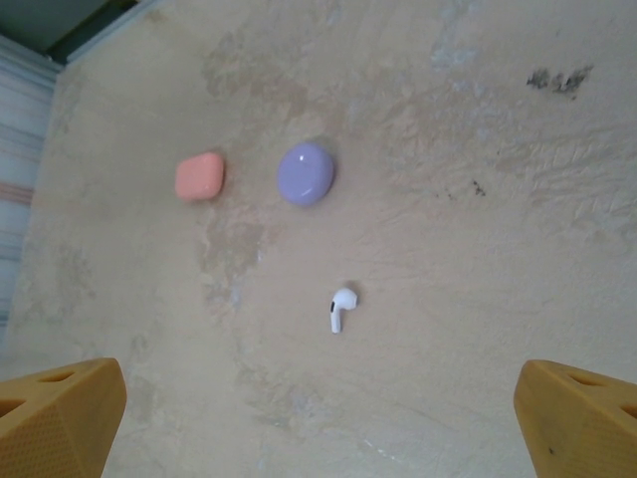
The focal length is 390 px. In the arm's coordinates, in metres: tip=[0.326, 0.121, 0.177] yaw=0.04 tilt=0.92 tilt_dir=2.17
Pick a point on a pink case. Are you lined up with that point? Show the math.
Pink case: pixel (200, 173)
Spot straight below the gripper: (485, 364)
Gap right in the image ≈ -0.234 m
Gap up in the image ≈ 0.175 m
Image right, in the arm's axes = (cos(yaw), sin(yaw)) = (cos(0.04), sin(0.04)) = (0.999, 0.040)
Image up, in the arm's axes = (-sin(yaw), cos(yaw)) = (-0.040, 0.999)
Move = gap right × image right + gap up × image up = -0.234 × (0.999, 0.040) + 0.175 × (-0.040, 0.999) = (-0.241, 0.165) m
New position = tip + move = (0.326, 0.121) + (-0.241, 0.165) = (0.085, 0.286) m
Distance to move = √((-0.241)² + 0.165²) = 0.292 m
Lined up (within 0.02 m)? 0.292 ≥ 0.02, so no
